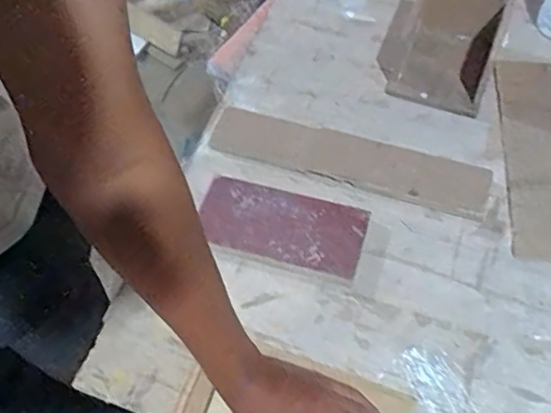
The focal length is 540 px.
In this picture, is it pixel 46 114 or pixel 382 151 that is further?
pixel 382 151

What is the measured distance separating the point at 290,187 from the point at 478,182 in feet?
0.734

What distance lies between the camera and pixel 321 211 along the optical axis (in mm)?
621

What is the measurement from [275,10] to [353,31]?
0.124 m

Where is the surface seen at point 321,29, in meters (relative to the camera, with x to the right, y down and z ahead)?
(0.068, -0.261, 0.793)

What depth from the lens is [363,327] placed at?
1.874 feet

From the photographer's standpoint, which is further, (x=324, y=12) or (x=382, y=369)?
(x=324, y=12)

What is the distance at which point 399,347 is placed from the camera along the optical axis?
558mm

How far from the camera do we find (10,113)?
0.495 meters

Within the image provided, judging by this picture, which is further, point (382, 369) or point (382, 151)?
point (382, 151)

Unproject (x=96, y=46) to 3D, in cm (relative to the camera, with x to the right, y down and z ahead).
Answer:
(-8.9, -7.9, 26.9)

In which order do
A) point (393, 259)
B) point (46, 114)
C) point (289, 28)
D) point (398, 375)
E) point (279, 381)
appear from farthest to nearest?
point (289, 28) → point (393, 259) → point (398, 375) → point (279, 381) → point (46, 114)

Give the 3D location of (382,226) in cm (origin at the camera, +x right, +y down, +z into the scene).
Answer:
(12.6, 2.4, 62.9)

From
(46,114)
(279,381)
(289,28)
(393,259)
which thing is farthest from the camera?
(289,28)

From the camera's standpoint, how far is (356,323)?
575 mm

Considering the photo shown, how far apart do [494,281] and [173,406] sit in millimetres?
365

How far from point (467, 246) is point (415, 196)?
3.24 inches

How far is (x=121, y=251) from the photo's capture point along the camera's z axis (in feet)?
1.205

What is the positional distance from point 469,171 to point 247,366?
36.2 centimetres

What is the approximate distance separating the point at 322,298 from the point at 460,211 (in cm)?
19.3

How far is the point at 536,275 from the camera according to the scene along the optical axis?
0.588m

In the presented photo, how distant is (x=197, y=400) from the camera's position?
1.779 feet

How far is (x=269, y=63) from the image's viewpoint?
767 mm
